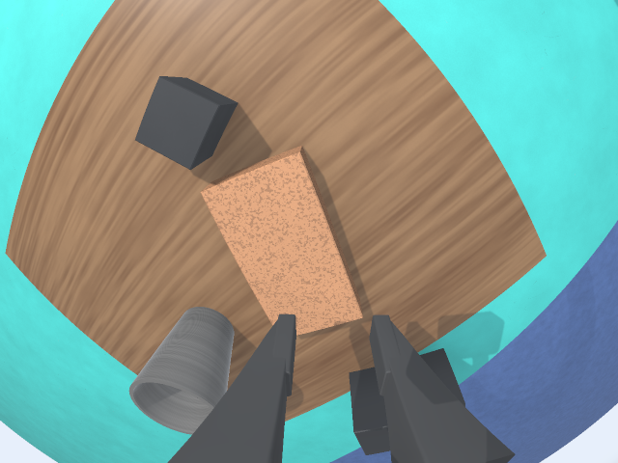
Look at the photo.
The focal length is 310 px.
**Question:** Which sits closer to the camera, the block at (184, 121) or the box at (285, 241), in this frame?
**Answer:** block

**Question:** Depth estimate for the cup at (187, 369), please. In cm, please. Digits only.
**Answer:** 17.2

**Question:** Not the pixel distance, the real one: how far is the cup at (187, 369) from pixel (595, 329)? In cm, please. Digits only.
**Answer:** 234.2

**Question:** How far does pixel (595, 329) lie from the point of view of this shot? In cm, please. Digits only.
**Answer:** 134.4

